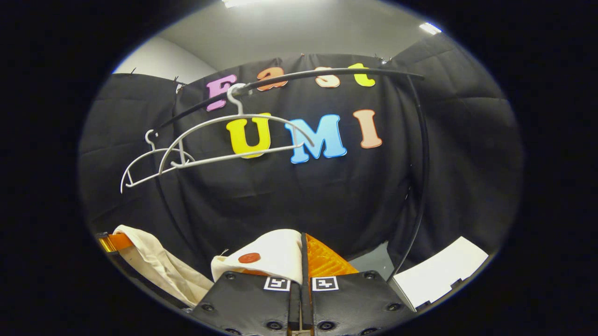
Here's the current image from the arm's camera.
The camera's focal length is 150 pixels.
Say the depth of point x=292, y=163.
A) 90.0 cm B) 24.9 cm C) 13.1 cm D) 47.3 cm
A) 90.0 cm

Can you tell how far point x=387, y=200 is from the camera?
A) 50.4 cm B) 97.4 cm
B) 97.4 cm

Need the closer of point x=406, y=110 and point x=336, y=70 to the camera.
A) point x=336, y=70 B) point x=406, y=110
A) point x=336, y=70

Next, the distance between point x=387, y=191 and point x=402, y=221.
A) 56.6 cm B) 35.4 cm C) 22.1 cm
B) 35.4 cm

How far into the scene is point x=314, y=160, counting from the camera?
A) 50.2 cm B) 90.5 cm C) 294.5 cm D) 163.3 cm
B) 90.5 cm

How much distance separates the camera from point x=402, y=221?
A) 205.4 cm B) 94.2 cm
B) 94.2 cm

